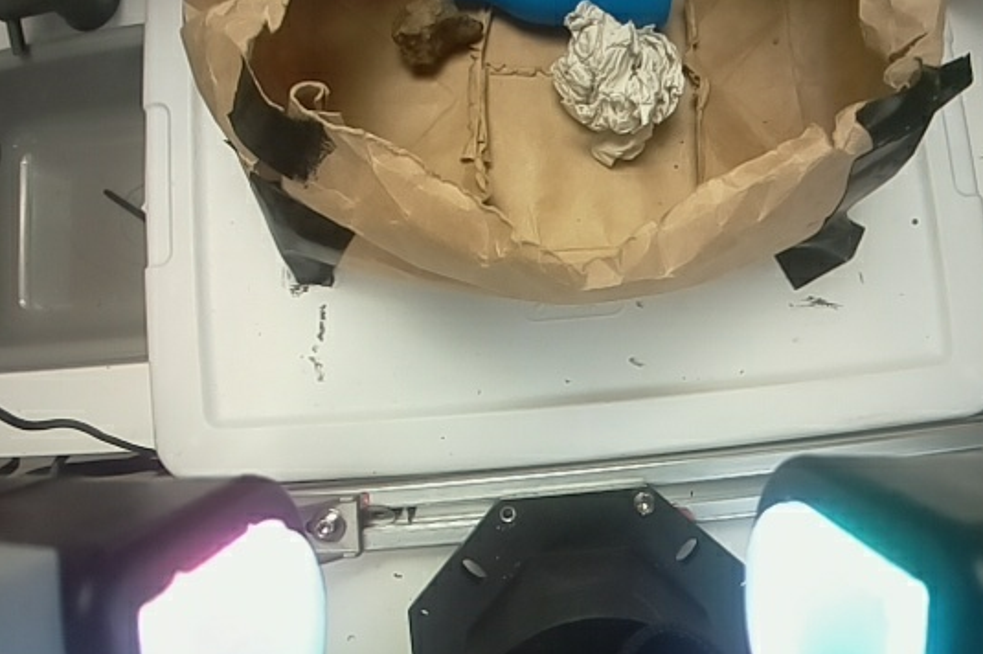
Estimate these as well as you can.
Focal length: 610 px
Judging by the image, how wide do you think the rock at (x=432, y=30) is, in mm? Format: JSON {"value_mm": 32}
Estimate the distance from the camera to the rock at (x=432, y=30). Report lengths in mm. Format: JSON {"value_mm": 269}
